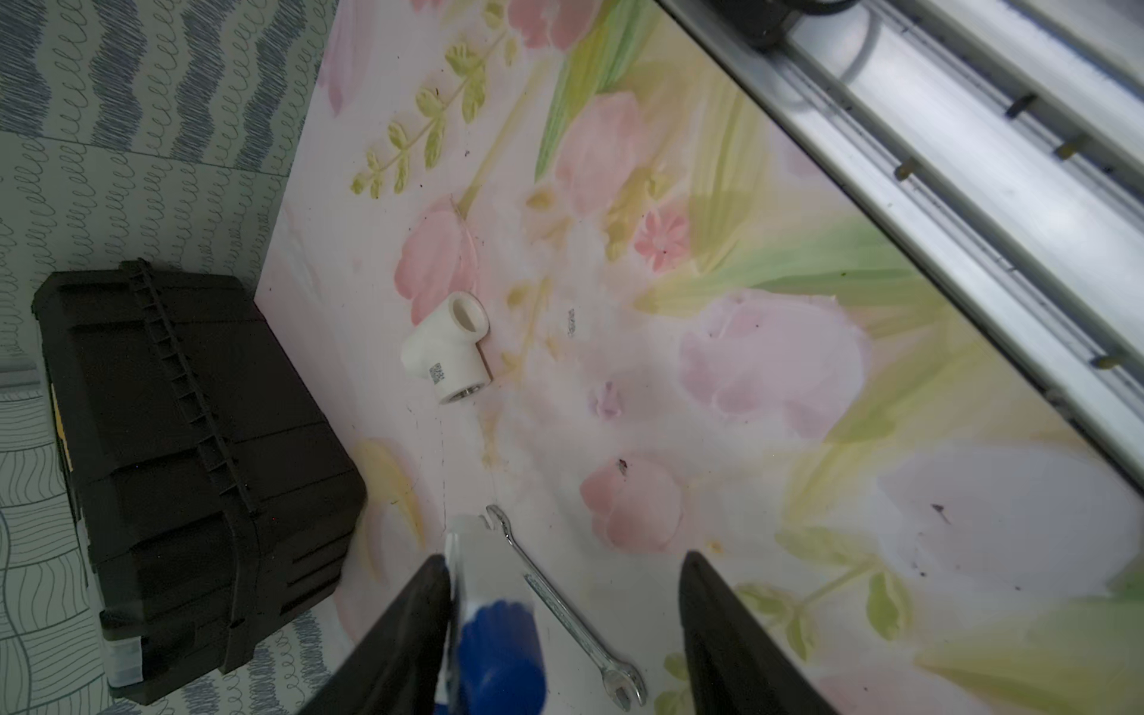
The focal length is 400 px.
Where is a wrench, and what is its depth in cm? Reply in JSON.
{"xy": [625, 689], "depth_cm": 24.7}
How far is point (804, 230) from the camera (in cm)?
16.8
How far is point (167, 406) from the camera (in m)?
0.371
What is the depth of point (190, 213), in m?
0.494
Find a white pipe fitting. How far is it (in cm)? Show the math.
Location: (438, 351)
Opposite edges: (424, 319), (488, 383)
Size in pixels = √((488 - 424)² + (383 - 319)²) = 91 px
Actual size ≈ 5.8 cm
Depth = focal length · actual size / size in pixels = 400 · 5.8 / 91 = 25.5 cm
